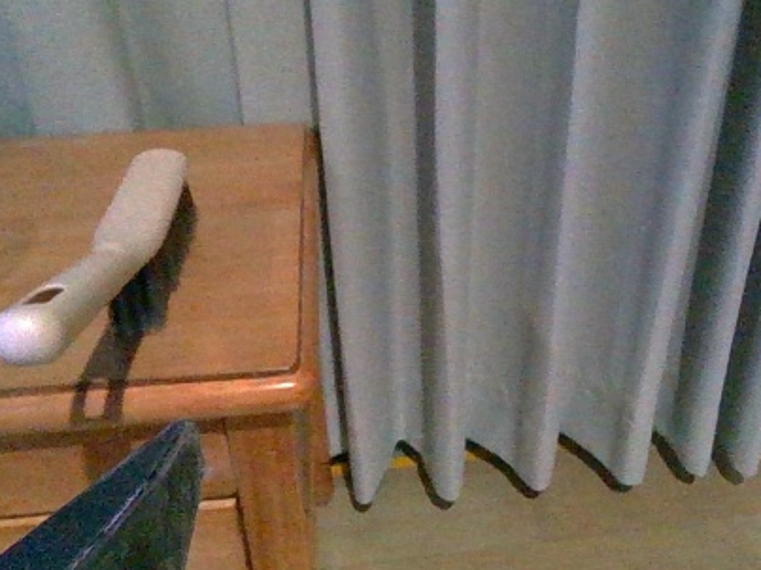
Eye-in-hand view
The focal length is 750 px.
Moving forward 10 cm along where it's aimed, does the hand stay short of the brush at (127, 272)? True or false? True.
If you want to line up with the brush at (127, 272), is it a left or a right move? Left.
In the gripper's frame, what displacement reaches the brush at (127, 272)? Left by 16.5 cm; down by 11.5 cm; forward by 25.0 cm.
